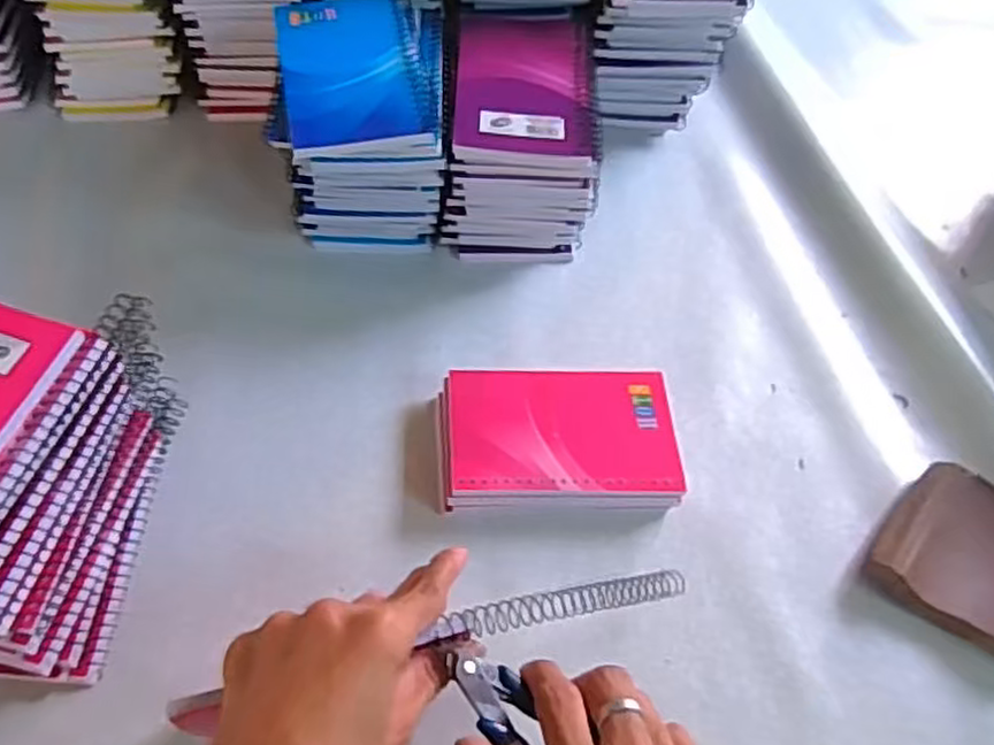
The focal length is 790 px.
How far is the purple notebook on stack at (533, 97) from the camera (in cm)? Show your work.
Endpoints: (530, 17), (530, 174)
Real size ≈ 9.9 cm
Size in the image = 174 - 17 = 157 px
Distance = focal length · real size / size in the image = 790 · 9.9 / 157 = 49.8 cm
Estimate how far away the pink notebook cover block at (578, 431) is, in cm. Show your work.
Endpoints: (439, 441), (676, 437)
Real size ≈ 13.8 cm
Size in the image = √((676 - 439)² + (441 - 437)²) = 237 px
Distance = focal length · real size / size in the image = 790 · 13.8 / 237 = 46.0 cm
